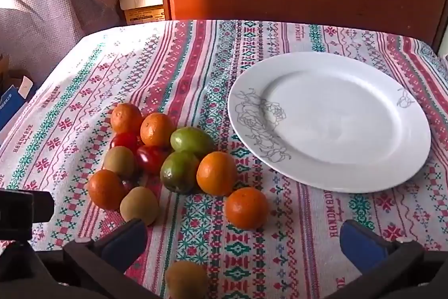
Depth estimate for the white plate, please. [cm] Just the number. 28.0
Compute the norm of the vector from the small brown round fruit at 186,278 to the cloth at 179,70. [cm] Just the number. 25.7
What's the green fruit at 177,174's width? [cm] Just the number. 2.7
